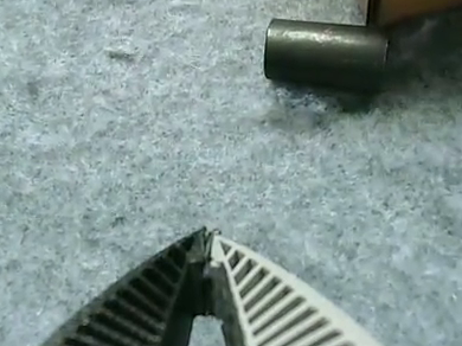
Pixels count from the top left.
At full length, the short black cylindrical sleeve measures close to three centimetres.
From the look of it, the short black cylindrical sleeve is fifteen centimetres from the camera.
In this image, the depth of the grey-blue worktop is roughly eighteen centimetres.
